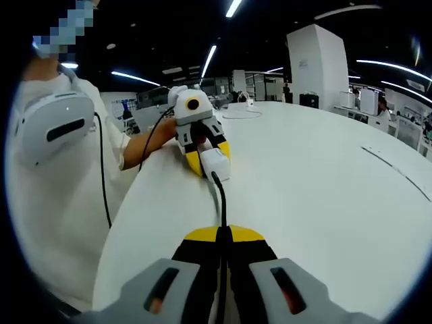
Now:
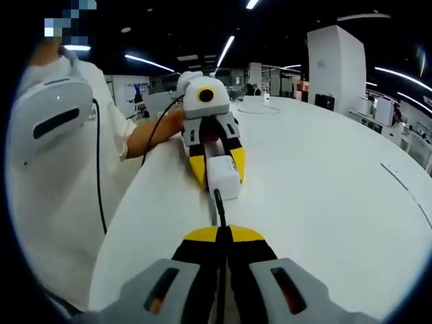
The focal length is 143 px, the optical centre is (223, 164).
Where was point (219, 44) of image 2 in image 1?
[202, 55]
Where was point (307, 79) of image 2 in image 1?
[290, 81]
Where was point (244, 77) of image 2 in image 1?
[228, 86]
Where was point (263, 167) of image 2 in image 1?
[248, 160]
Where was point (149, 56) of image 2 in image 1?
[135, 71]
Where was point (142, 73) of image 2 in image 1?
[129, 89]
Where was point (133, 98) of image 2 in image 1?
[122, 115]
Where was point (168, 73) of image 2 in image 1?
[154, 88]
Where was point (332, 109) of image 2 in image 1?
[317, 106]
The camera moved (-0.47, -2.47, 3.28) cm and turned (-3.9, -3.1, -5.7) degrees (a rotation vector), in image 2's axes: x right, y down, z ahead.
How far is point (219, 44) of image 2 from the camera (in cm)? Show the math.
Match in image 1: (202, 55)
Lens distortion: too large to triangulate
Depth by eye ≈ 373.0 cm
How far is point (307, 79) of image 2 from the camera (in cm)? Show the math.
Match in image 1: (290, 81)
Lens distortion: too large to triangulate
Depth by eye ≈ 251.4 cm
